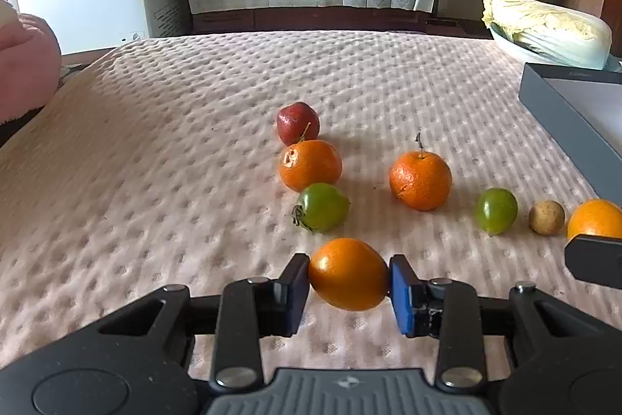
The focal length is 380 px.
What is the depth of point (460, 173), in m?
0.273
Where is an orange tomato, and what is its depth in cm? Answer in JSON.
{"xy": [348, 274], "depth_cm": 13.9}
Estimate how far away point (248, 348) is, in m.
0.070
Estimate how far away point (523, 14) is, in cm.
45.7
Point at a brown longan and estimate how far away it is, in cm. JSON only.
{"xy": [547, 216], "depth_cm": 21.4}
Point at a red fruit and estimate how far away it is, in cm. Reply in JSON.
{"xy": [297, 121], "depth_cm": 27.6}
